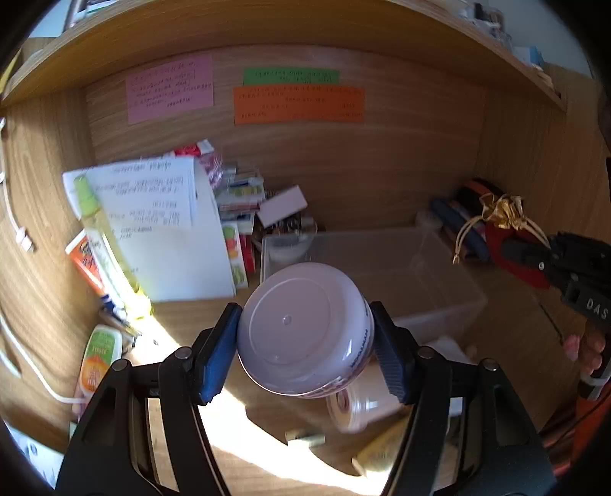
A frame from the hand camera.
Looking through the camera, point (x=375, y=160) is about 0.393m away.
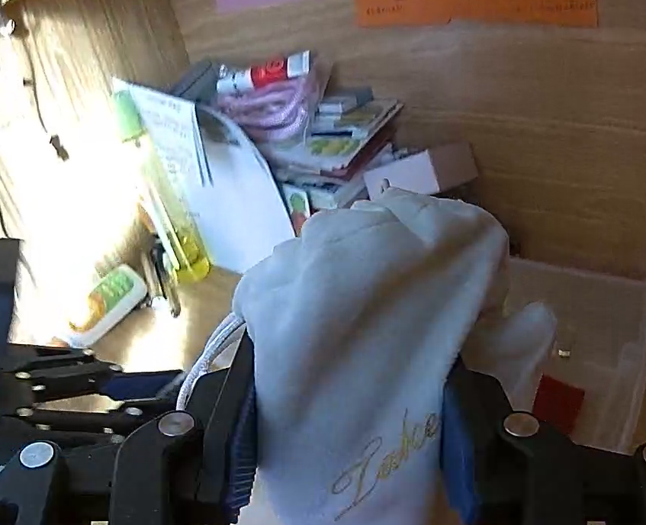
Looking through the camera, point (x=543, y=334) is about 0.114m away.
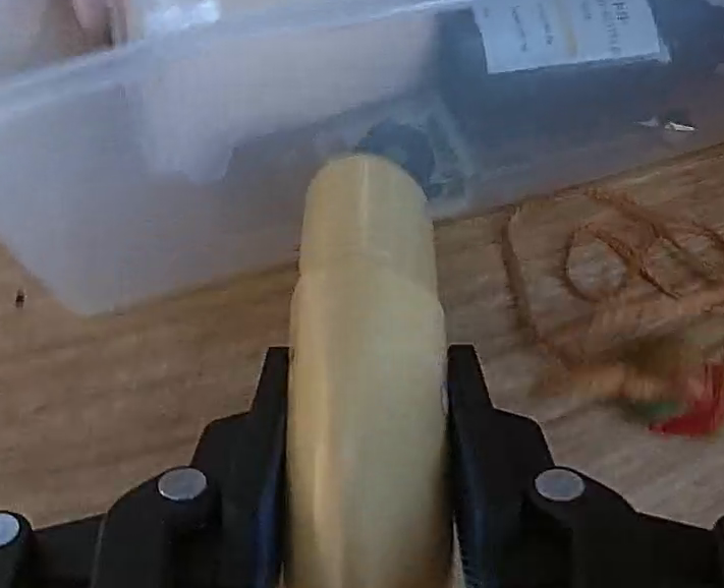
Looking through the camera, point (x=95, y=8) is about 0.146m away.
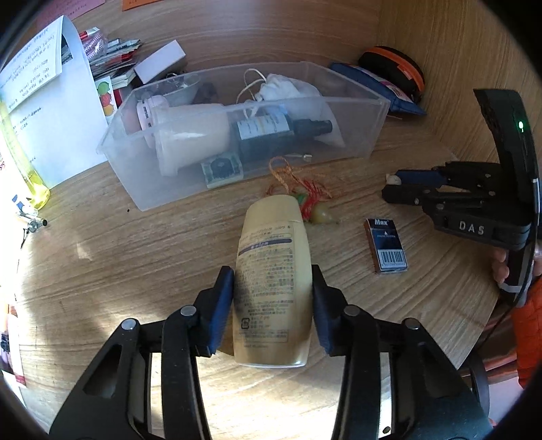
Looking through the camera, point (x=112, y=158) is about 0.108m away.
